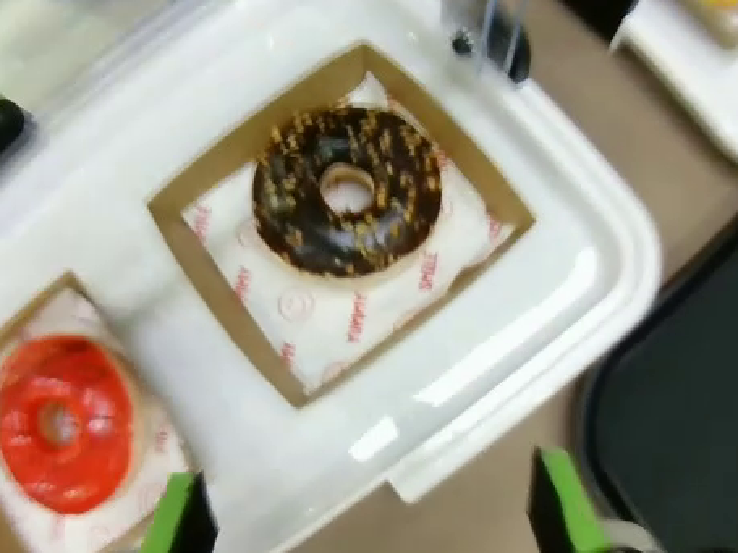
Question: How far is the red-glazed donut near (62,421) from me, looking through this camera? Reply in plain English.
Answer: The range from the camera to the red-glazed donut near (62,421) is 270 mm.

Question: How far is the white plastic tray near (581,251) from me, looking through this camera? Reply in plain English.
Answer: The range from the camera to the white plastic tray near (581,251) is 290 mm.

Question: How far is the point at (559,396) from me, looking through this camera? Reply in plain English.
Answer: The range from the camera to the point at (559,396) is 285 mm.

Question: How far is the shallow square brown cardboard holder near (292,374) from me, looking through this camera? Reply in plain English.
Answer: The range from the camera to the shallow square brown cardboard holder near (292,374) is 279 mm.

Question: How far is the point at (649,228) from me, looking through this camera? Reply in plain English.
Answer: The range from the camera to the point at (649,228) is 274 mm.

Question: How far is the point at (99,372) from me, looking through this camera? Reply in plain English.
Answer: The range from the camera to the point at (99,372) is 261 mm.

